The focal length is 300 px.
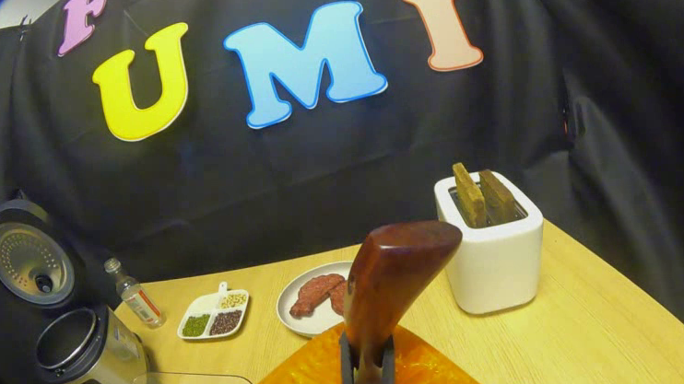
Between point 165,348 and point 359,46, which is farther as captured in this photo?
point 359,46

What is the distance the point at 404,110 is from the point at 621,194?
634mm

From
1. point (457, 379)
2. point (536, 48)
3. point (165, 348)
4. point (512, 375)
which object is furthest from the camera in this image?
point (536, 48)

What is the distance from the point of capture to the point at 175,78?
24.56 inches

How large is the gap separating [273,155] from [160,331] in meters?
0.554

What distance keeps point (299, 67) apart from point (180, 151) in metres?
0.386

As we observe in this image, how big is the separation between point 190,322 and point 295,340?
26.2 cm

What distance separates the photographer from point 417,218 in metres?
0.745

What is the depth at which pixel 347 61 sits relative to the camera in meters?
0.644

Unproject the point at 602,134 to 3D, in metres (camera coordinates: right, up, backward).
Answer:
(0.681, 0.181, -0.541)

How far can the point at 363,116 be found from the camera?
68.1cm

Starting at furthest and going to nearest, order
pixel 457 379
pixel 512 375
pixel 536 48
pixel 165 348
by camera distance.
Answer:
pixel 536 48, pixel 165 348, pixel 512 375, pixel 457 379

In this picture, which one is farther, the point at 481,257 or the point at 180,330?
the point at 180,330

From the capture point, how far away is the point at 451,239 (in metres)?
0.083

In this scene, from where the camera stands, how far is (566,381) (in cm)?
18.9

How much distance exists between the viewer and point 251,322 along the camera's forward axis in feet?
1.612

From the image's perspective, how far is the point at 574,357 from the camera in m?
0.214

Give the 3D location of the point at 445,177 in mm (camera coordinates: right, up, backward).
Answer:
(262, 44, -718)

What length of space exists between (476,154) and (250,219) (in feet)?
2.046

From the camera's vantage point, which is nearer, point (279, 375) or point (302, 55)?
point (279, 375)

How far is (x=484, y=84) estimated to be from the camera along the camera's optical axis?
663 millimetres

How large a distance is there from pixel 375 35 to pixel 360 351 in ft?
2.408

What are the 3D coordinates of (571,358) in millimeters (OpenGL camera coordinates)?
(268, -227, -216)
